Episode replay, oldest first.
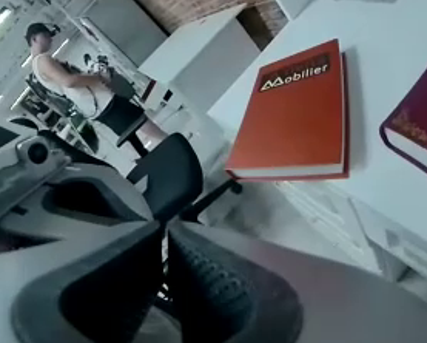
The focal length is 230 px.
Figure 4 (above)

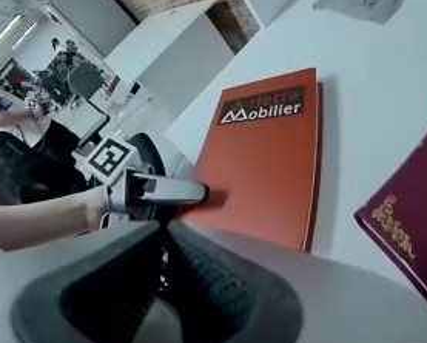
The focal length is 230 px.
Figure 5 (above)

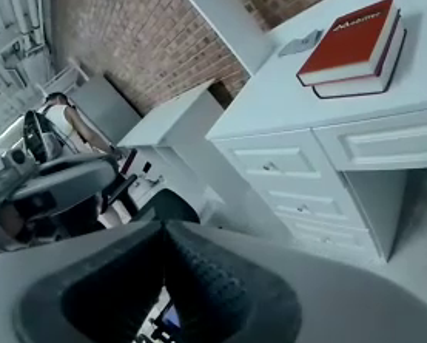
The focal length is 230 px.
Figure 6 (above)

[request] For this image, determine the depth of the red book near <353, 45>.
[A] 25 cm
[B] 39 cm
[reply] [B] 39 cm
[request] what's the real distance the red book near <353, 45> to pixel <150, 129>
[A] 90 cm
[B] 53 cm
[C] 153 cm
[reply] [C] 153 cm
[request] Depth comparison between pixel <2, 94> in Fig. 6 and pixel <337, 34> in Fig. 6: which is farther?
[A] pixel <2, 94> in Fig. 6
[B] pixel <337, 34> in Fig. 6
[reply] [A] pixel <2, 94> in Fig. 6
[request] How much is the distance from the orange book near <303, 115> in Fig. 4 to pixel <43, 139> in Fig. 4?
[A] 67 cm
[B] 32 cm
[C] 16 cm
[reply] [B] 32 cm
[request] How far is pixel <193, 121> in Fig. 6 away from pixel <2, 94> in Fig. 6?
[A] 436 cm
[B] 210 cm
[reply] [A] 436 cm
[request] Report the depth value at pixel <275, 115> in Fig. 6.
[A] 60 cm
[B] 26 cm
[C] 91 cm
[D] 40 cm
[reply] [A] 60 cm
